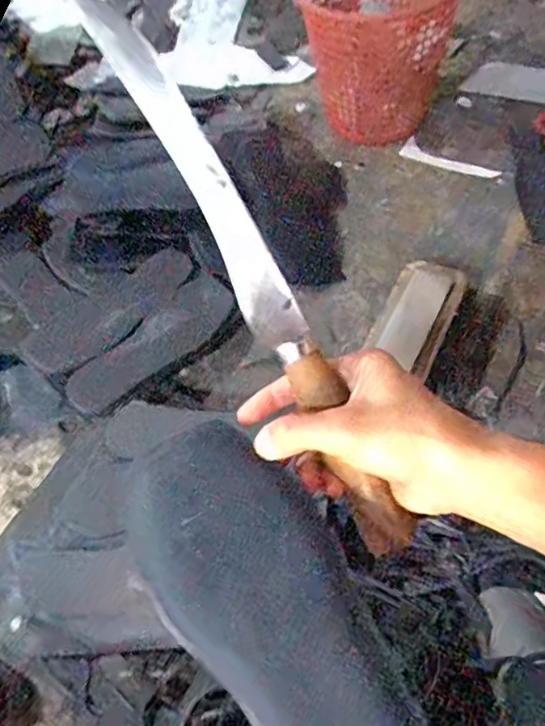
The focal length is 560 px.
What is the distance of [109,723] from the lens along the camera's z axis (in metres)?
0.550

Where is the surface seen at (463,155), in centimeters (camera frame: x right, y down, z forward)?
(32.5, -35.3, 95.3)

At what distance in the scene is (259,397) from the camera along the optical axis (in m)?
0.347

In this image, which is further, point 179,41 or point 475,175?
point 179,41

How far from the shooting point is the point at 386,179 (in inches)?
36.12

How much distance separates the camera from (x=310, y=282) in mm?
815

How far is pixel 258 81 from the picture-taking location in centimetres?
117.6

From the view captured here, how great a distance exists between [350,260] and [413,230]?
0.105m

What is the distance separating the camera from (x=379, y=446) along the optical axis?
0.973 feet

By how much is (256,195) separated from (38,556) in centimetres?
59.0

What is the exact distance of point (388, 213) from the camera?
2.853ft

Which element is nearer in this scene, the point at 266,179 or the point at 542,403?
the point at 542,403

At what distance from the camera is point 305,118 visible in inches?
43.19

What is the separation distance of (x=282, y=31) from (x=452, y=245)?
27.48 inches

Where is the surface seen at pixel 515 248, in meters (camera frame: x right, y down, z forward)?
(0.337, -0.159, 0.779)

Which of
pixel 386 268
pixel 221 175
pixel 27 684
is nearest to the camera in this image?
pixel 221 175

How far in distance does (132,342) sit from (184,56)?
0.801 metres

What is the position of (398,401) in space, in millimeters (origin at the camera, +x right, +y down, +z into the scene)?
(68, 21, 305)

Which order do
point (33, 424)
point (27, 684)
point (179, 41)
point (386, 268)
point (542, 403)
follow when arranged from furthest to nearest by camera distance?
point (179, 41)
point (386, 268)
point (33, 424)
point (542, 403)
point (27, 684)

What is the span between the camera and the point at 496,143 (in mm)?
933

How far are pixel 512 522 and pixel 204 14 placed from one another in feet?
4.534

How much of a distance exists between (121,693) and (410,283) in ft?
1.869

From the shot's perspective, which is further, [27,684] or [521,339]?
[521,339]
